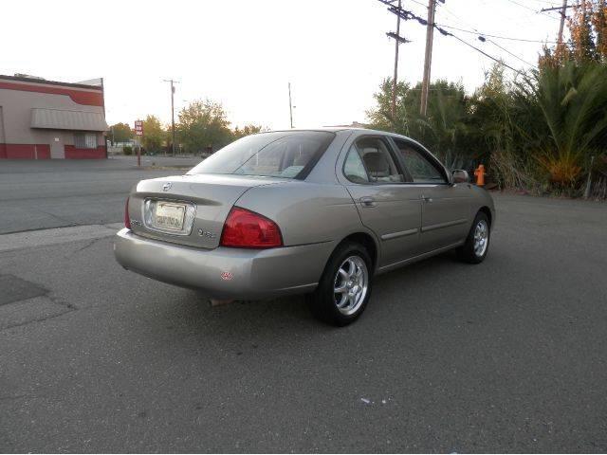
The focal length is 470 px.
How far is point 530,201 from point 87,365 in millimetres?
12595

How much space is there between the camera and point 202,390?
9.05 feet

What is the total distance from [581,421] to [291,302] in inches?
92.5

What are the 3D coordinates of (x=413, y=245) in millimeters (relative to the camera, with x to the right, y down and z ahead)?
(1036, 175, 4438)

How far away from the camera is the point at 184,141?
72.6 meters

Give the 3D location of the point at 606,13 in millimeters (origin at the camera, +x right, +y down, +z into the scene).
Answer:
(10440, -7368, 16172)

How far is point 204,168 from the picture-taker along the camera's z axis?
4059 millimetres

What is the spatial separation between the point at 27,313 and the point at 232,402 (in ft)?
7.54

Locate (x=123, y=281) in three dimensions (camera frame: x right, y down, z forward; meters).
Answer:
(-1.85, 0.55, 4.83)

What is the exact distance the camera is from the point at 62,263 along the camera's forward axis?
214 inches

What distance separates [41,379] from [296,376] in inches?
61.0

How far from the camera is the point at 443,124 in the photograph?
52.5ft

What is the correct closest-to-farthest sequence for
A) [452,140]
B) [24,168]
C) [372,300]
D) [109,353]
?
[109,353]
[372,300]
[452,140]
[24,168]

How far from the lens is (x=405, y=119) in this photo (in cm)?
1709

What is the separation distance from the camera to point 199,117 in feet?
236

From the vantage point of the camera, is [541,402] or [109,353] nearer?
[541,402]

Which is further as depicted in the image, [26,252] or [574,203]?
[574,203]

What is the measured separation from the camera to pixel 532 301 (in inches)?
174

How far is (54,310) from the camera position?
3.98m

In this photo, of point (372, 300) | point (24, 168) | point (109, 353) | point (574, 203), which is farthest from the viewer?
point (24, 168)

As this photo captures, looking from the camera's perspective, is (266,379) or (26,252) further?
(26,252)

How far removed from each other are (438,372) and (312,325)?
1.07 m

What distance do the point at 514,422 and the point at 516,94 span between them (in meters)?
13.7
